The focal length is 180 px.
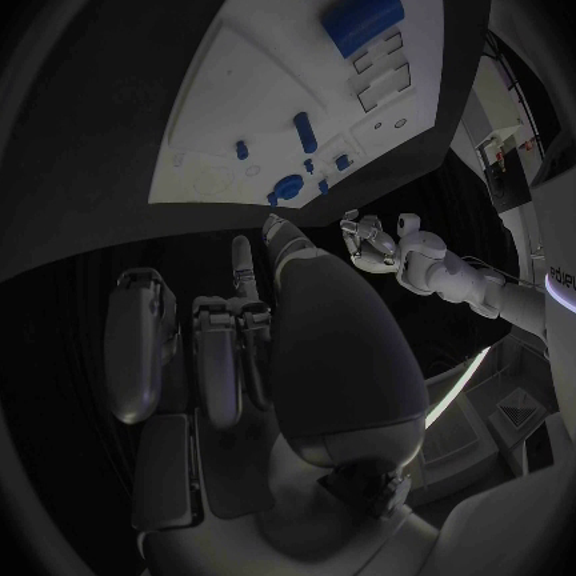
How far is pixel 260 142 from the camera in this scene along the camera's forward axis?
18.5 centimetres

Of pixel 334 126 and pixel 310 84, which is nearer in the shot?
pixel 310 84

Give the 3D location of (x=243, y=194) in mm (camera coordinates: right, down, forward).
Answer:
(-83, -140, 309)

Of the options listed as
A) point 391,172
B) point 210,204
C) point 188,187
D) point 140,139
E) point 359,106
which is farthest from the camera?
point 391,172

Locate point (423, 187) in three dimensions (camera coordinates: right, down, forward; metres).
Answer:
(0.903, -0.525, 0.915)

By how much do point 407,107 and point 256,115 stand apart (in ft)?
0.765

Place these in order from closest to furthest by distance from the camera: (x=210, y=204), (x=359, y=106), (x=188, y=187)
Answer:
(x=359, y=106) → (x=188, y=187) → (x=210, y=204)

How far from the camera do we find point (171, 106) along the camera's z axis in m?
0.115

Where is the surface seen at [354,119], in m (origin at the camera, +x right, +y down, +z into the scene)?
(0.099, -0.199, 0.209)

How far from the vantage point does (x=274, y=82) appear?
4.72 inches

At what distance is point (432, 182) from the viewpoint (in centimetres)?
88.6

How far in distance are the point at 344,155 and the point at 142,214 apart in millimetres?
364

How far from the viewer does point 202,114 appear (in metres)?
0.122

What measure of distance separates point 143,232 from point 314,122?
330mm

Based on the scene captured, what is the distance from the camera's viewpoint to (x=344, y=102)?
0.573 ft

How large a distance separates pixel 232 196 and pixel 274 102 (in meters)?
0.185

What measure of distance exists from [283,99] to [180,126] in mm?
102

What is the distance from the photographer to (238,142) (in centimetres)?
17.1

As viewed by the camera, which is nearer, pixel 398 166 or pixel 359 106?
pixel 359 106

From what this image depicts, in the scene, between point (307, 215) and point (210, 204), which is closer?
point (210, 204)

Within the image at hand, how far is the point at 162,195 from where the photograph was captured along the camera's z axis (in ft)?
0.685

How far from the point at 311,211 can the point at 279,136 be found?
0.411 meters

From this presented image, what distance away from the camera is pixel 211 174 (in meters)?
0.220
